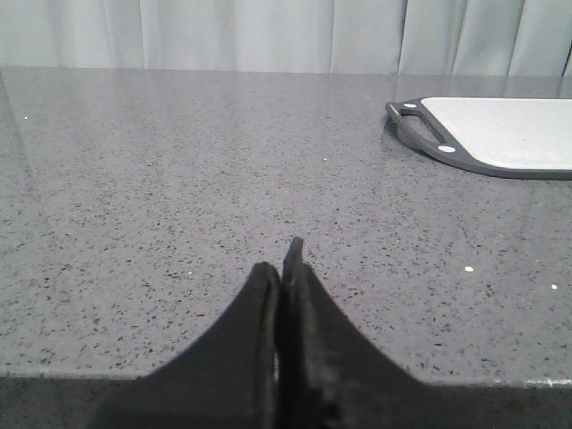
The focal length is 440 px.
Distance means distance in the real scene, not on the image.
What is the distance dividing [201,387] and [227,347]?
0.013m

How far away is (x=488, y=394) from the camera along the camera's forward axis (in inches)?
7.17

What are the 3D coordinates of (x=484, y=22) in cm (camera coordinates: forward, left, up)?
(72.0, -32.2, 28.0)

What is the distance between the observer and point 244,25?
2.392 ft

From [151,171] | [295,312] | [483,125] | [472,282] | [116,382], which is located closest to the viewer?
[295,312]

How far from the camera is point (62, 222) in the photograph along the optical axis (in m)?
0.295

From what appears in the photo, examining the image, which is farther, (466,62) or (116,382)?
(466,62)

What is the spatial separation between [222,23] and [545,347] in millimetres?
672

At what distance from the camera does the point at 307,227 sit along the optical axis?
29.2 centimetres

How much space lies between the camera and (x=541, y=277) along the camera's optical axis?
0.246m

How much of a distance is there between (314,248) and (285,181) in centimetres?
9.9

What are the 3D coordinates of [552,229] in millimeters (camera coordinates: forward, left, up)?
(294, -177, -23)

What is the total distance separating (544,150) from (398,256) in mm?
241

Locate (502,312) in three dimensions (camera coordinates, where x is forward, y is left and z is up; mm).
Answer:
(220, -108, -59)

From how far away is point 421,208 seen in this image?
1.044 ft

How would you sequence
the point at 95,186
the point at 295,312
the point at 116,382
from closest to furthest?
the point at 295,312 < the point at 116,382 < the point at 95,186

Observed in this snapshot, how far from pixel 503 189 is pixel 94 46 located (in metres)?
0.676

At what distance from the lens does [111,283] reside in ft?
0.776

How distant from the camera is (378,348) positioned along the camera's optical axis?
0.198 metres

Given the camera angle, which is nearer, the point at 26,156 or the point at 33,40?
the point at 26,156

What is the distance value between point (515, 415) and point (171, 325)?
0.155 meters

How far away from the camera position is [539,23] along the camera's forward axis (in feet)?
2.345

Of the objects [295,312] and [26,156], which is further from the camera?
[26,156]
